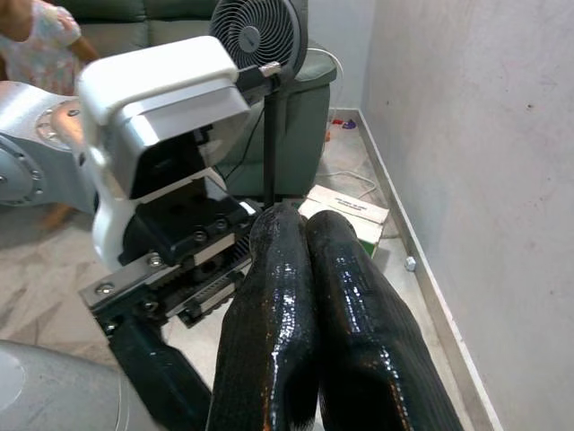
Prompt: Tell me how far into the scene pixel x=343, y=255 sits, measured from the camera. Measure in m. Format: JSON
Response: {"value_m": 0.072}

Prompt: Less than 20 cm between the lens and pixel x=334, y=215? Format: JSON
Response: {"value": true}

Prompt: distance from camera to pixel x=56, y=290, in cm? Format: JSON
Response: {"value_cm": 117.6}

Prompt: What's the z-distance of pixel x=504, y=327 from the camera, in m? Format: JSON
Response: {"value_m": 0.765}

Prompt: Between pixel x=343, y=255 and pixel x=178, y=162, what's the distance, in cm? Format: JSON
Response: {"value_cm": 8.1}

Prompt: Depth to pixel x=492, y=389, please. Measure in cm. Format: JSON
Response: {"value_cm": 80.2}

